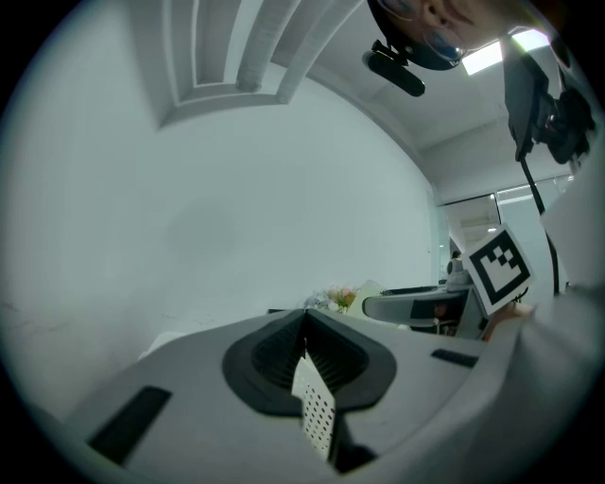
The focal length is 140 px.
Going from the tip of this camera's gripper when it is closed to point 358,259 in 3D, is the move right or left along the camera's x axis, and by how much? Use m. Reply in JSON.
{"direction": "right", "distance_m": 0.286}

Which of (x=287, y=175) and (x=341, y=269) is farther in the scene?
(x=341, y=269)

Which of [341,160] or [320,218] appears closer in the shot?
[320,218]

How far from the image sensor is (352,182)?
782mm

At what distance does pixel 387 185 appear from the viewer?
96.7 centimetres

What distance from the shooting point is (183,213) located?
40.8 centimetres

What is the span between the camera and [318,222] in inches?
25.45

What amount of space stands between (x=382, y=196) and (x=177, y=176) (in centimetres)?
114.9

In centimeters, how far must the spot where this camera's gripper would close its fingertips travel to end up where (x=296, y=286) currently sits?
48.1

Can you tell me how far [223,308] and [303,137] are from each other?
87.2cm

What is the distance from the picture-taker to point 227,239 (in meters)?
0.471

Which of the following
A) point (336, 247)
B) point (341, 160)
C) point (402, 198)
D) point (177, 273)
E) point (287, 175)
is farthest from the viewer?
point (402, 198)

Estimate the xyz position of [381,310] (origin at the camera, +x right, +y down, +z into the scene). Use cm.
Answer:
(8.7, 8.0, 14.1)

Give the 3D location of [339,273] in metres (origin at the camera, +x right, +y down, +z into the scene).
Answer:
(0.172, 0.162, 0.673)

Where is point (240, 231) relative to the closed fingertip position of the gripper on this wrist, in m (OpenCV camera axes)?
(-0.242, -0.088, 0.385)

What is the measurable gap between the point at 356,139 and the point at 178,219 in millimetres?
1158

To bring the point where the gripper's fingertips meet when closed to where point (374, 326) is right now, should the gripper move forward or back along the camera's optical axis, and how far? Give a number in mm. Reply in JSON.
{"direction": "back", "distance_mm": 34}

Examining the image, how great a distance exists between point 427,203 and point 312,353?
2.090 metres

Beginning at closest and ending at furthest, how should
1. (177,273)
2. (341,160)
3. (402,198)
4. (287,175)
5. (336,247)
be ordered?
(177,273) → (287,175) → (336,247) → (341,160) → (402,198)

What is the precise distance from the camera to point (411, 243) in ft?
3.482

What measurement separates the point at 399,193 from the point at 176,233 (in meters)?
1.459

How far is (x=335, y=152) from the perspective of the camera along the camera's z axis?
2.474ft

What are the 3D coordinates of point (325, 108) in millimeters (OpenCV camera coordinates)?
(148, -932, 784)

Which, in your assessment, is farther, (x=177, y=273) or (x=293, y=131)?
(x=293, y=131)

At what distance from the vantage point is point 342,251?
69.5 centimetres

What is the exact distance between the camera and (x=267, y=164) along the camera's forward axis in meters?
0.562

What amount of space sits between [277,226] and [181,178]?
0.420 metres
